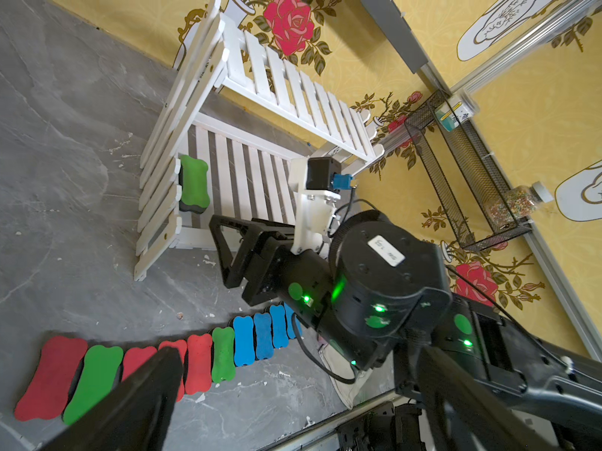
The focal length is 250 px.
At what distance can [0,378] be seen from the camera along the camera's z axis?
25.3cm

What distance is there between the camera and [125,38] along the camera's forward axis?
53.2cm

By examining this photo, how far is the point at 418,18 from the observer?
0.618 metres

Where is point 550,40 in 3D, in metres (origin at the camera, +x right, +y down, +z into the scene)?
(0.672, -0.467, 0.681)

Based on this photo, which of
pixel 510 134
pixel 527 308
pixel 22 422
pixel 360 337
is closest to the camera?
pixel 360 337

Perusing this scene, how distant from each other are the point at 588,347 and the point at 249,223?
0.750m

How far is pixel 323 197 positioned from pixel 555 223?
2.289ft

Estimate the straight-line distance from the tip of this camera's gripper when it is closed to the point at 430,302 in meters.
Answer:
0.107

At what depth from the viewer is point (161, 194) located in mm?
315

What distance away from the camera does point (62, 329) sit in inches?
11.61

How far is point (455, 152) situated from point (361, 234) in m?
0.702

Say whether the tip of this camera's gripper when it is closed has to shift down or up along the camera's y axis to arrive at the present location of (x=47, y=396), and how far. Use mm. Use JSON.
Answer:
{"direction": "down", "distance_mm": 122}

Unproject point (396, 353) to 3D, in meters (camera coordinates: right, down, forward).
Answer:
(0.079, 0.099, 0.213)

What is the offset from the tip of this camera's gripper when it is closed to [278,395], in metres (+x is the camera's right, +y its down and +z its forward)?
(-0.038, 0.231, 0.350)

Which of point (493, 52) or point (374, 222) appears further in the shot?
point (493, 52)

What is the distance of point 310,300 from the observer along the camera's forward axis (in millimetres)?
236

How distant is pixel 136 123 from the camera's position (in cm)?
46.1

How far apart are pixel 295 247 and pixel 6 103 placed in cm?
45.5

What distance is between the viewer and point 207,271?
446 millimetres

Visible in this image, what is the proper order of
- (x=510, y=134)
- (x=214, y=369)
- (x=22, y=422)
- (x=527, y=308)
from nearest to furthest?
(x=22, y=422) → (x=214, y=369) → (x=527, y=308) → (x=510, y=134)

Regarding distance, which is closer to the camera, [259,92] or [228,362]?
[259,92]

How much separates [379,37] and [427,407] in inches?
30.30

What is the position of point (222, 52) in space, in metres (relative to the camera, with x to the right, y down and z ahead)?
(-0.073, -0.151, 0.229)

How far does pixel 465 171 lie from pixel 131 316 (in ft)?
2.640

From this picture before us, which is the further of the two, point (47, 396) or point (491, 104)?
point (491, 104)

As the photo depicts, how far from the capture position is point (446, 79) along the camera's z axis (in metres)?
0.788

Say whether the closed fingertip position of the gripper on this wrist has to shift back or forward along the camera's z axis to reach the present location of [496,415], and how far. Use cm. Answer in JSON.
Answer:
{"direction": "back", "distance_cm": 3.2}
